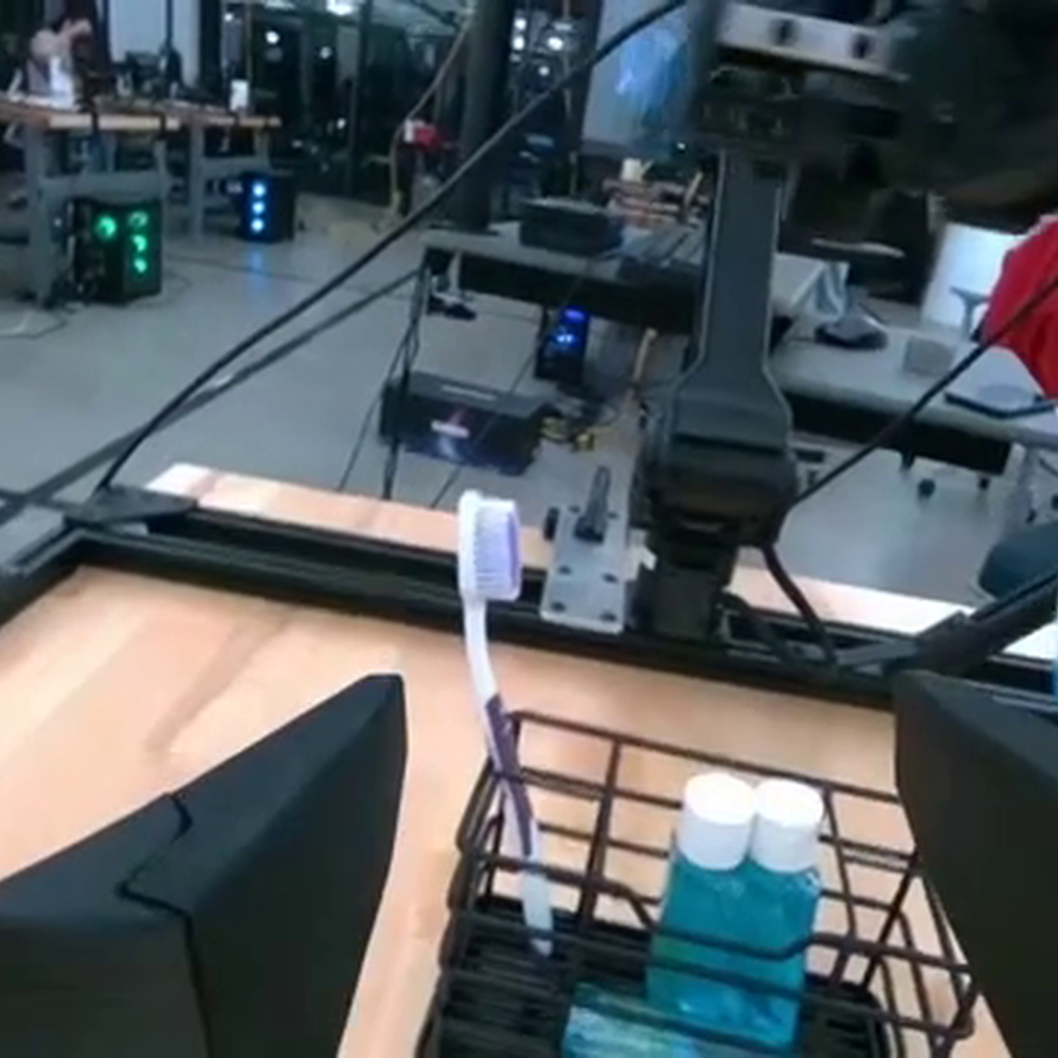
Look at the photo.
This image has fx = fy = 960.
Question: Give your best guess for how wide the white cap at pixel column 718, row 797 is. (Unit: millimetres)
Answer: Somewhere near 22mm.

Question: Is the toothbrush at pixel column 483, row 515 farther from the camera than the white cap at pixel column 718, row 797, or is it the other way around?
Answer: The white cap is more distant.

